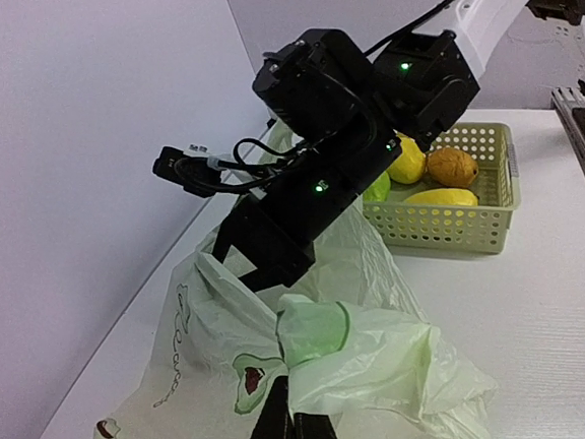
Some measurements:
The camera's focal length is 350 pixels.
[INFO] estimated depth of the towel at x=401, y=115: towel not found
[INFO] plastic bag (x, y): x=405, y=360
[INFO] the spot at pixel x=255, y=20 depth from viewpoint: 0.768 meters
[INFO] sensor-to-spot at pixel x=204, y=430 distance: 0.326 meters
